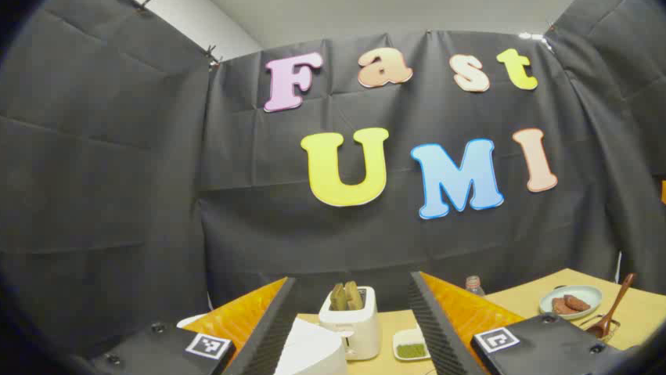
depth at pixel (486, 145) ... 80.5cm
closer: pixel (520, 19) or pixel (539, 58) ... Pixel (539, 58)
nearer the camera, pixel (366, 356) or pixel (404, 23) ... Pixel (366, 356)
